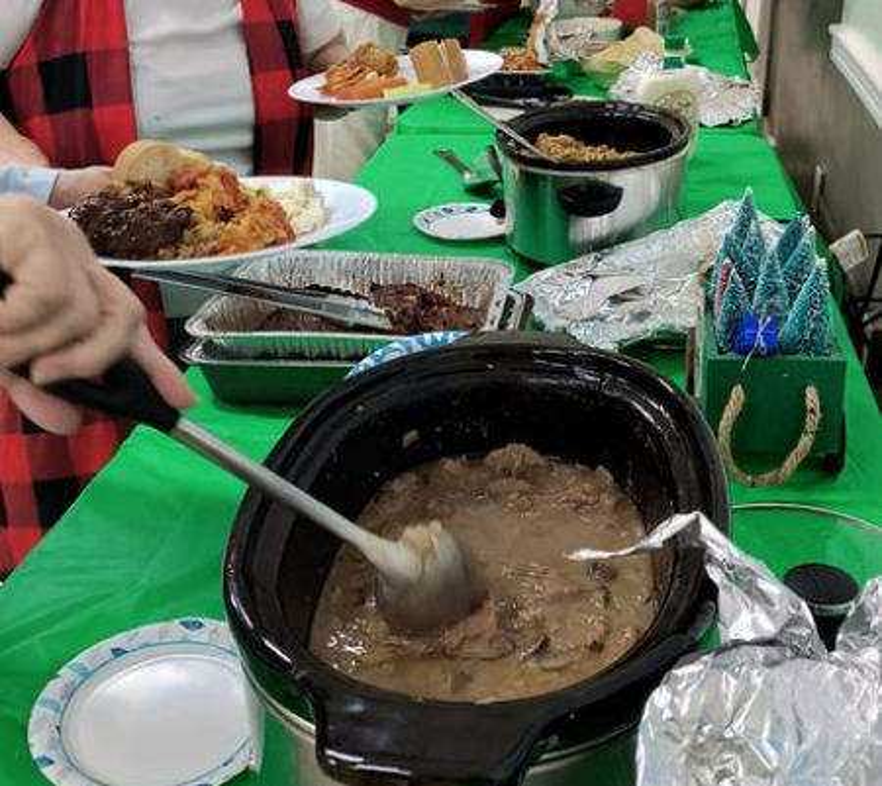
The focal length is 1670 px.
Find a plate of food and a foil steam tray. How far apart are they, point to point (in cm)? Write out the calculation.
Plate of food: at (210, 210), depth ≈ 137.3 cm
Foil steam tray: at (294, 369), depth ≈ 123.1 cm
Offset across the image ≈ 15.5 cm
Depth offset = 137.3 - 123.1 = 14.2 cm
Straight-line distance = sqrt(offset across the image^2 + depth offset^2) = sqrt(15.5^2 + 14.2^2) = 21.0 cm
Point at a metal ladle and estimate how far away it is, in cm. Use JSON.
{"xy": [400, 565], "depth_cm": 94.7}
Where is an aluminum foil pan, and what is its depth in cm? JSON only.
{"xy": [343, 275], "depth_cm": 135.8}
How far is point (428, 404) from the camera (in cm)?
106.2
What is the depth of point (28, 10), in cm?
149.6
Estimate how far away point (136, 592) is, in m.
1.10
